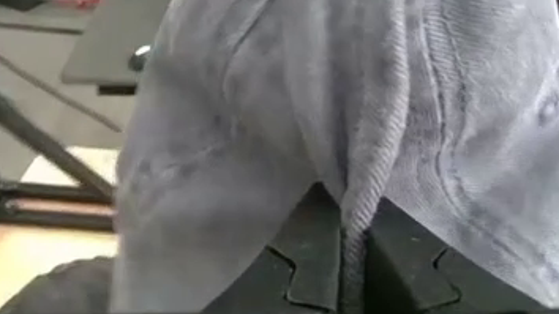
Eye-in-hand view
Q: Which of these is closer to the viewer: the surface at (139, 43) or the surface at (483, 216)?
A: The surface at (483, 216).
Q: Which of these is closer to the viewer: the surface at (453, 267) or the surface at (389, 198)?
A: The surface at (453, 267).
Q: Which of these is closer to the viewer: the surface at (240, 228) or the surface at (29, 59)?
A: The surface at (240, 228).
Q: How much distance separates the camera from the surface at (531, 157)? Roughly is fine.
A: 4 inches.
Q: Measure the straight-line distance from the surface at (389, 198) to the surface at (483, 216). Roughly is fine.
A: 1 inch.
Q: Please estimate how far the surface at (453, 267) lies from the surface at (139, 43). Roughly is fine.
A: 44 inches.
